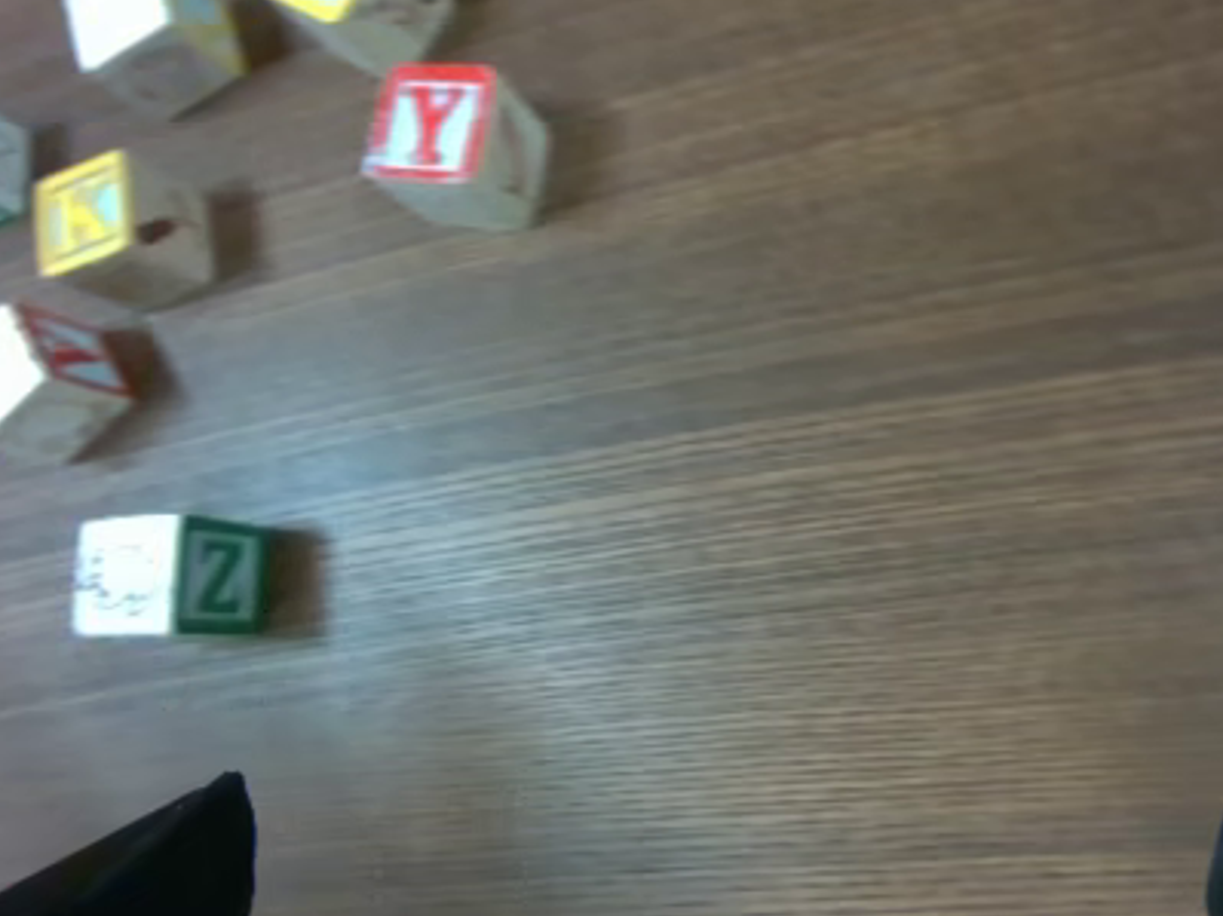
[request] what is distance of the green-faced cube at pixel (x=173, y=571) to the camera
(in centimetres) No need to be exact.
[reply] about 24 cm
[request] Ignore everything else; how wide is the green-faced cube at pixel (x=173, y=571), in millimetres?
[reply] about 28 mm
